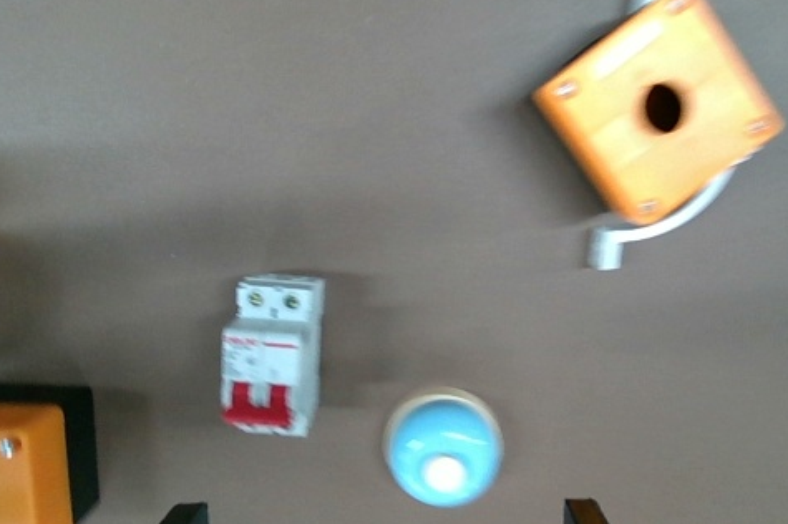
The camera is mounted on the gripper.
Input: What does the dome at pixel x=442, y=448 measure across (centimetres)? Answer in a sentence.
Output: The real-world width of the dome at pixel x=442, y=448 is close to 6.4 centimetres.
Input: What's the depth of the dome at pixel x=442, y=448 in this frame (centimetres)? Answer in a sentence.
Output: The dome at pixel x=442, y=448 lies at roughly 33.1 centimetres from the camera.
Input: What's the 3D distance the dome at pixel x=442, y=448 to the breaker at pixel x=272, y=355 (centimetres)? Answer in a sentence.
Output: The real-world distance between the dome at pixel x=442, y=448 and the breaker at pixel x=272, y=355 is approximately 10.1 centimetres.
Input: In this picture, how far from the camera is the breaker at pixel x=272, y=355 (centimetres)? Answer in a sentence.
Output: Looking through the camera, the breaker at pixel x=272, y=355 is about 29.3 centimetres away.
